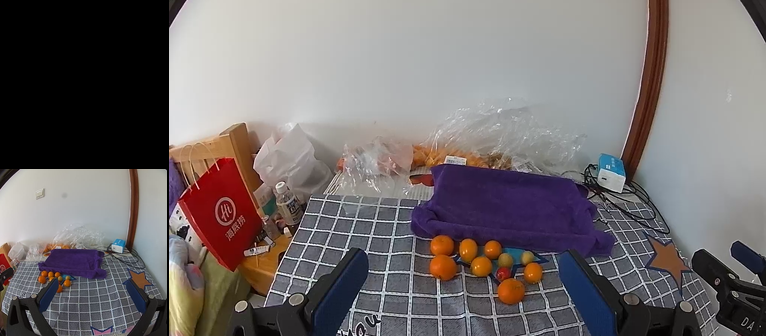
Which would the camera see as farther away: the spot at pixel (x=129, y=214) or the spot at pixel (x=146, y=243)?
(A) the spot at pixel (x=146, y=243)
(B) the spot at pixel (x=129, y=214)
B

How far away from the viewer does the blue-white box at (x=118, y=245) sit?
(A) 191.3 centimetres
(B) 82.7 centimetres
(C) 54.4 centimetres
(D) 125.8 centimetres
C

How far does the spot at pixel (x=134, y=297) lie from the point of view of this shot?
(A) 61.0 centimetres
(B) 14.2 centimetres
(C) 29.4 centimetres
(D) 6.8 centimetres
D

Is the gap between the camera and the spot at pixel (x=57, y=297) smaller than 47 centimetres?
(A) No
(B) Yes
B

Any idea how far the spot at pixel (x=87, y=205) is from the blue-white box at (x=118, y=245)?
(A) 40.3 centimetres
(B) 18.9 centimetres
A

I need the actual distance from the spot at pixel (x=39, y=249) to the spot at pixel (x=146, y=243), not the on-screen one.
(A) 149.5 centimetres
(B) 270.5 centimetres
(C) 82.7 centimetres
C

Along the viewing direction, how far away is the spot at pixel (x=135, y=199)?
(A) 44.3 centimetres
(B) 10.4 centimetres
(C) 5.0 centimetres
(D) 21.4 centimetres
A

